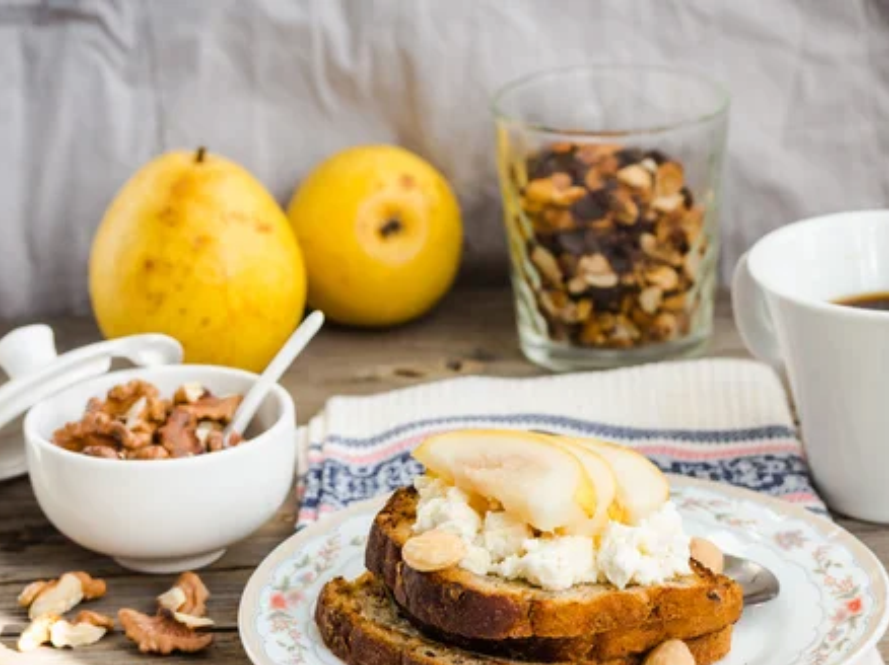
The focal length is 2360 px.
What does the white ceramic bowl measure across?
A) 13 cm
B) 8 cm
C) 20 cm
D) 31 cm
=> B
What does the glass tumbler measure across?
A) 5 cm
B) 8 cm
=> B
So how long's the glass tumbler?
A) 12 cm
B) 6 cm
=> A
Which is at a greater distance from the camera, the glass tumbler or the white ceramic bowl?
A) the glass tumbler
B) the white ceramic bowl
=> A
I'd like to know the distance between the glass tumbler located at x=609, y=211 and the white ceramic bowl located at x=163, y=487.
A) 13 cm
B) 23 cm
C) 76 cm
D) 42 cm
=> B
